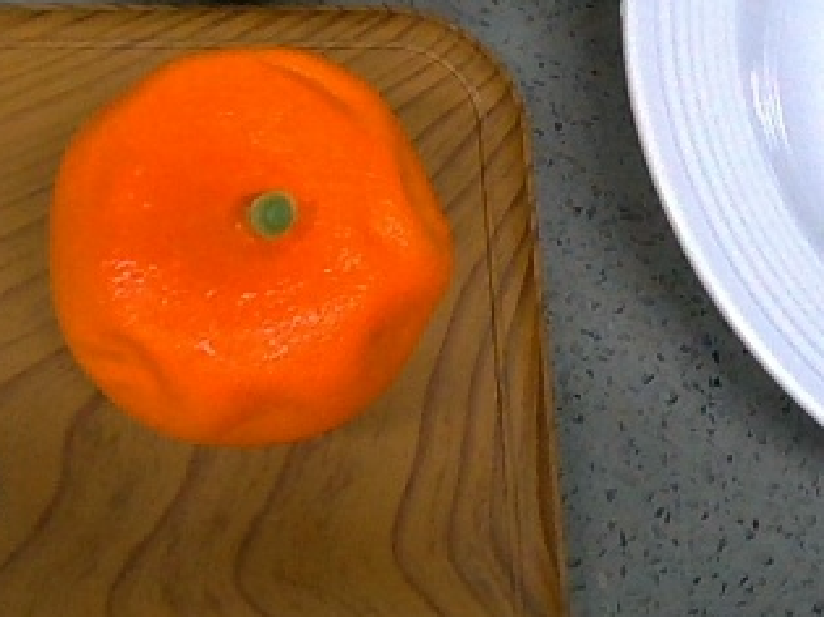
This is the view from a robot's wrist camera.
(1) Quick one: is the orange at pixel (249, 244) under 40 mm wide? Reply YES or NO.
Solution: NO
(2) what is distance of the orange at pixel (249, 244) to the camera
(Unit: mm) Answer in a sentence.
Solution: Seen from the camera, the orange at pixel (249, 244) lies at a depth of 171 mm.
